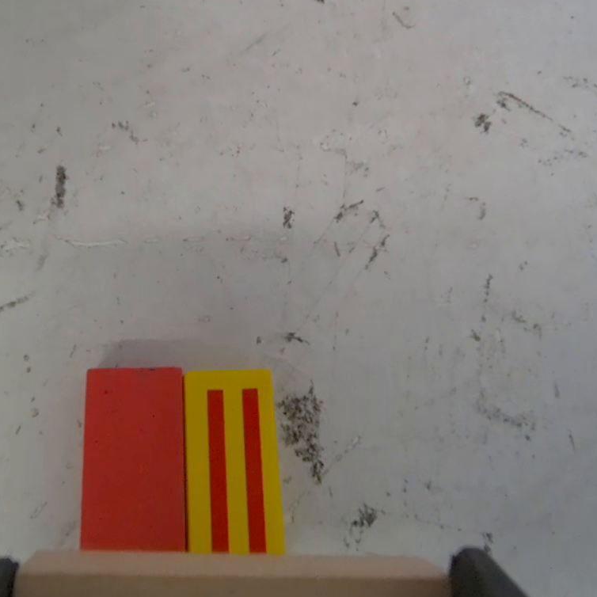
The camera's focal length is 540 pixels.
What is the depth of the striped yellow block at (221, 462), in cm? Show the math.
Physical span ≈ 2.7 cm
Edge pixels: (186, 464), (277, 461)
Apparent span = √((277 - 186)² + (464 - 461)²) = 91 px
Distance = focal length × physical span / apparent span = 540 × 2.7 / 91 = 16.0 cm
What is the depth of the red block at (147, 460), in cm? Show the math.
Physical span ≈ 2.9 cm
Edge pixels: (84, 460), (184, 460)
Apparent span = 184 - 84 = 100 px
Distance = focal length × physical span / apparent span = 540 × 2.9 / 100 = 15.7 cm
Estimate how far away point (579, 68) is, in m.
0.239
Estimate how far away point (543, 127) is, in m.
0.228
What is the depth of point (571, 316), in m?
0.205
